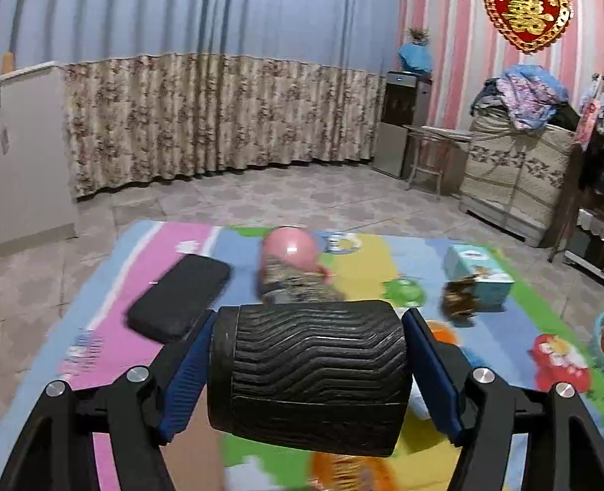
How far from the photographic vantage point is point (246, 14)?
1827 mm

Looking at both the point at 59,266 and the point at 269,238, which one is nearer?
the point at 269,238

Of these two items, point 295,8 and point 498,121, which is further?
point 295,8

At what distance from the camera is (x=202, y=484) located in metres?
0.169

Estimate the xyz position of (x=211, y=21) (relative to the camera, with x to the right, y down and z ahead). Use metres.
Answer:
(-0.665, -1.595, 1.698)

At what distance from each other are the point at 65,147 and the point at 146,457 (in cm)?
182.0

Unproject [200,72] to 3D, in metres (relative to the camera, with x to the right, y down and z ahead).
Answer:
(-0.738, -1.232, 1.874)

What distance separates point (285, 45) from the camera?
7.035 ft

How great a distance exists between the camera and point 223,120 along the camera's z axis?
86.31 inches

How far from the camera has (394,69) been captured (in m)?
2.770

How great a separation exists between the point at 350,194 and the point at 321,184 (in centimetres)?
28.1

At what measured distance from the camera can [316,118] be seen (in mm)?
2650

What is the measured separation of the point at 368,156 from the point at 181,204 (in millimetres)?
2049

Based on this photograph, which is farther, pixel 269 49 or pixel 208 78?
pixel 269 49

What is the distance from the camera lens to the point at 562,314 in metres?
1.108

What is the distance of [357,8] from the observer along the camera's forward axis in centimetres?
223.6

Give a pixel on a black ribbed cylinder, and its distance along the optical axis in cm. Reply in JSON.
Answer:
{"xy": [309, 367], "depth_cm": 9.3}

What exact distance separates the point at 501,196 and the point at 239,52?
2.236m

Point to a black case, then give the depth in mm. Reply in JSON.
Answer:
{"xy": [180, 293], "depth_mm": 348}
